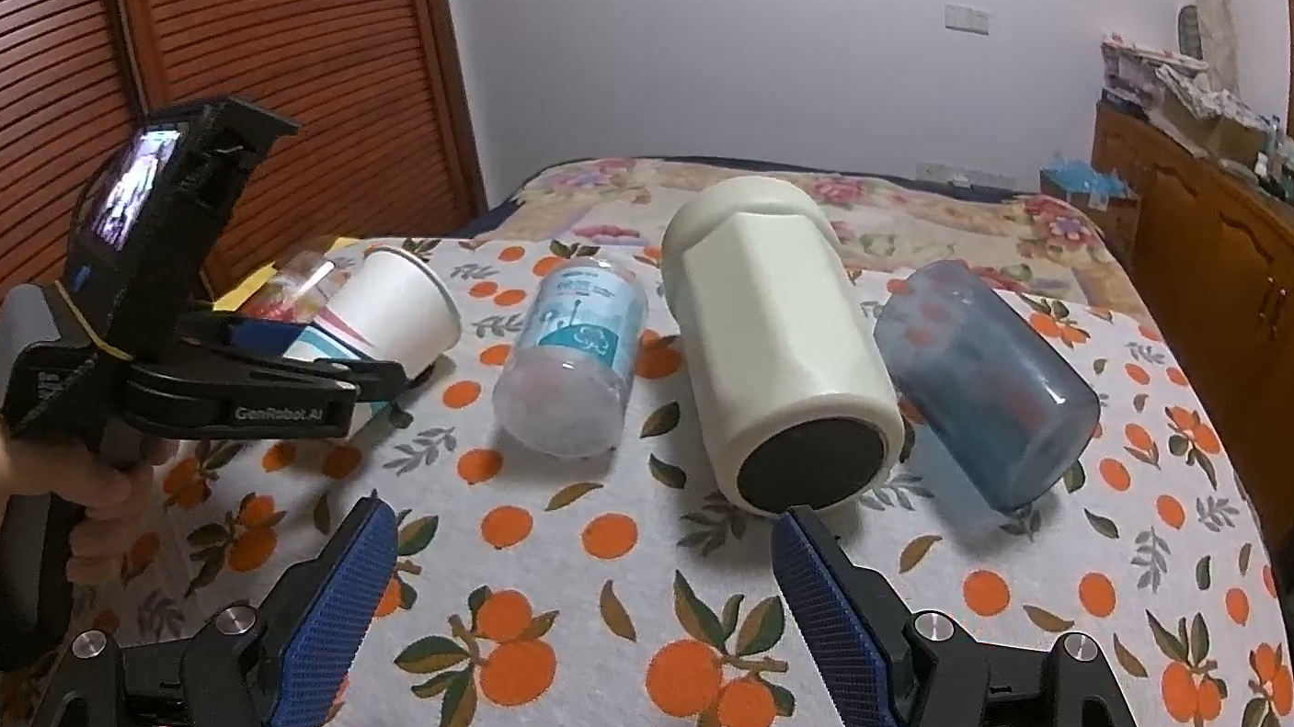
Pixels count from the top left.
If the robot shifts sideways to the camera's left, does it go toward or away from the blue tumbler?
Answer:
Away from.
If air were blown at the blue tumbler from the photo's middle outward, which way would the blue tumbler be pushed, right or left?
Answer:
Right.
